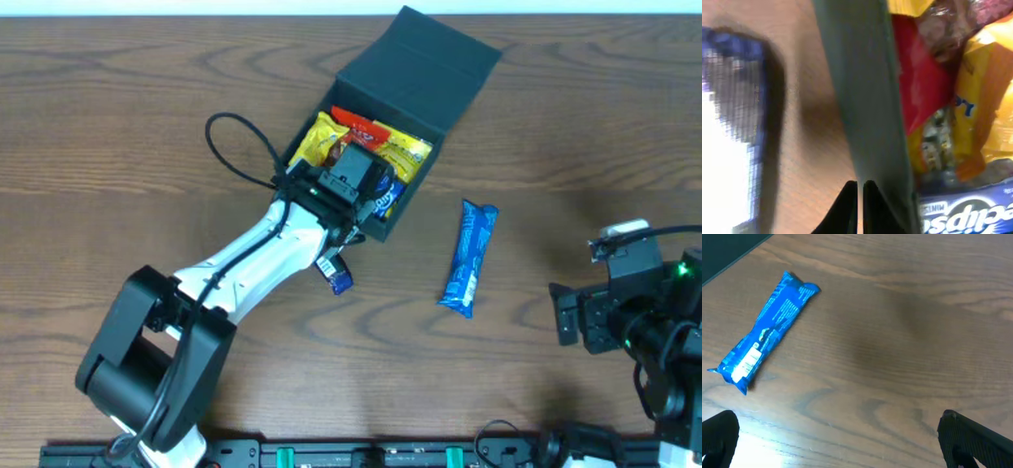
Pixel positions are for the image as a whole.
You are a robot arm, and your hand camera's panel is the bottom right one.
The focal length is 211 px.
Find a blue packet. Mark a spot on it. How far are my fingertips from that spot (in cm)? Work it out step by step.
Where the fingertips would meet: at (834, 427), depth ≈ 9.5 cm
Blue packet: at (763, 331), depth ≈ 27.4 cm
Forward = object depth − fingertip depth = 27.4 − 9.5 = 17.9 cm
Right of the fingertips ≈ -9.4 cm
Down from the fingertips ≈ -5.8 cm
Total distance = √(forward² + right² + down²) = √(17.9² + (-9.4)² + (-5.8)²) = 21.0 cm
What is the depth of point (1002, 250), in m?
0.39
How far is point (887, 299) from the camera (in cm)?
34.5
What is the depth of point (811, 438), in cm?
28.8
